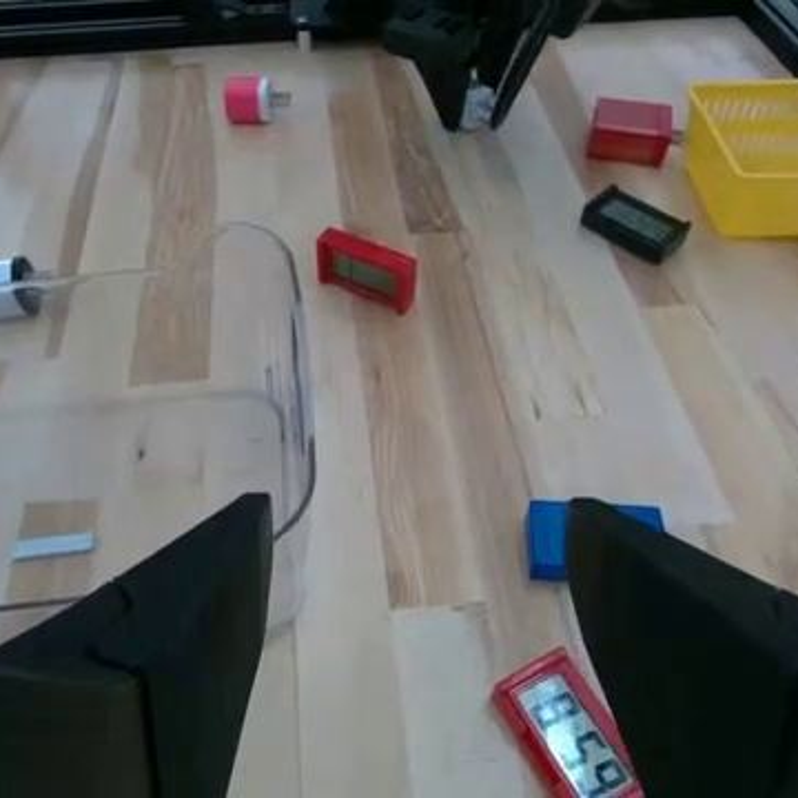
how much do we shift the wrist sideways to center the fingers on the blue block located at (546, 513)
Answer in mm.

82 mm right

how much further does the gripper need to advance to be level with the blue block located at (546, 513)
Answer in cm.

20.6 cm

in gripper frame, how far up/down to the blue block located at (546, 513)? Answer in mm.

114 mm down

